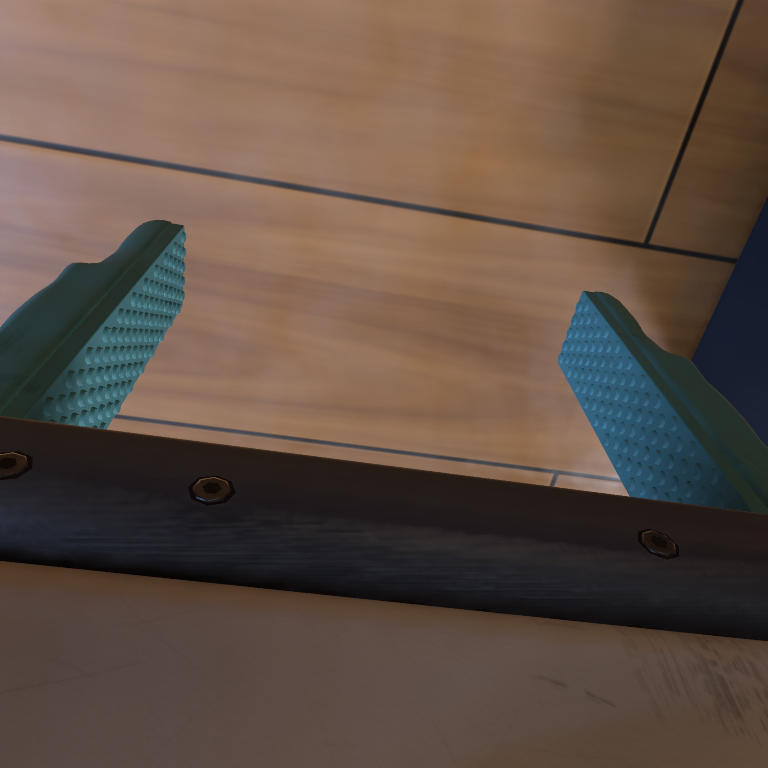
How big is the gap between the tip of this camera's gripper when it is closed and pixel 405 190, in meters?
0.088

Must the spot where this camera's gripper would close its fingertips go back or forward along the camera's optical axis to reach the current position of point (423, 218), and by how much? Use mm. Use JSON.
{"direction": "forward", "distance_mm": 77}

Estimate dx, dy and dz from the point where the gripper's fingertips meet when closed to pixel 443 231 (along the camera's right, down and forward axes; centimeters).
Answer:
(2.5, -3.8, 7.9)

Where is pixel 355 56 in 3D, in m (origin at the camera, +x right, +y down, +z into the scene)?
(-0.010, -0.117, 0.230)

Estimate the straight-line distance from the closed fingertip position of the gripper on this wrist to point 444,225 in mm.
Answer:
91

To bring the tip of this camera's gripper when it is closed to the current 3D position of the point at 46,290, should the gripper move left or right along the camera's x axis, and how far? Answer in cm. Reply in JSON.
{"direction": "left", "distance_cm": 6.5}

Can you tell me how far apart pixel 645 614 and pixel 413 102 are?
8.51 inches

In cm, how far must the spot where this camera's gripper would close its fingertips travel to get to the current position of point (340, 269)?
9.1

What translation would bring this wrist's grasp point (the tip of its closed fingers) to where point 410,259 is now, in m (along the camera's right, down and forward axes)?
(0.011, -0.027, 0.085)

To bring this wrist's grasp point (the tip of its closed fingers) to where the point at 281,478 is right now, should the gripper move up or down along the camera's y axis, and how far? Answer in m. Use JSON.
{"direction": "down", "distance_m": 0.035}

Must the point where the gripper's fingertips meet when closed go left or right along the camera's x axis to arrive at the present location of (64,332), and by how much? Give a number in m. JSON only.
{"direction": "left", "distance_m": 0.055}

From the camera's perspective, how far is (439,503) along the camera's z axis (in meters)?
0.073

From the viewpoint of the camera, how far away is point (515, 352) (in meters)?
0.293

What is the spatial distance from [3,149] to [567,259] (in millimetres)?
225

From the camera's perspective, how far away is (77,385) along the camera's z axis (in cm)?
11.0

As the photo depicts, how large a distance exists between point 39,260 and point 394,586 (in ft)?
0.848

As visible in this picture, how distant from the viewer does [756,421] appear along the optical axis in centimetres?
24.5

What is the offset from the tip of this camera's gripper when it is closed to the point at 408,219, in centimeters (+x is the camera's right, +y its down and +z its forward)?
(1.0, -4.2, 7.7)

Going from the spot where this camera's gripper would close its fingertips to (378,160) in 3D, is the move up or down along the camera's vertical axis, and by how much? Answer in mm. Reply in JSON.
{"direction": "up", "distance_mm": 61}

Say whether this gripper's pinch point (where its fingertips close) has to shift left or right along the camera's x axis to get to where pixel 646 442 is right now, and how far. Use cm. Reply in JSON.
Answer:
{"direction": "right", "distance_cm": 5.6}
